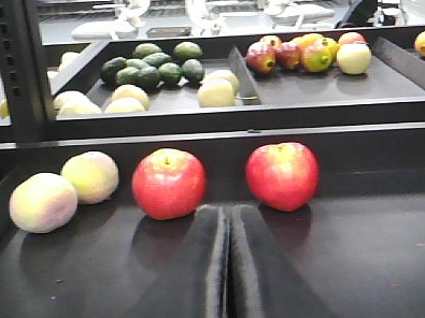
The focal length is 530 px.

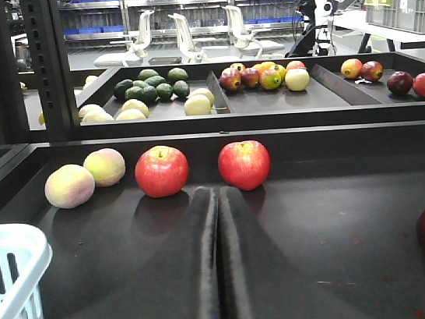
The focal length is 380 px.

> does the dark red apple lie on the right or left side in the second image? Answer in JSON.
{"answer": "right"}
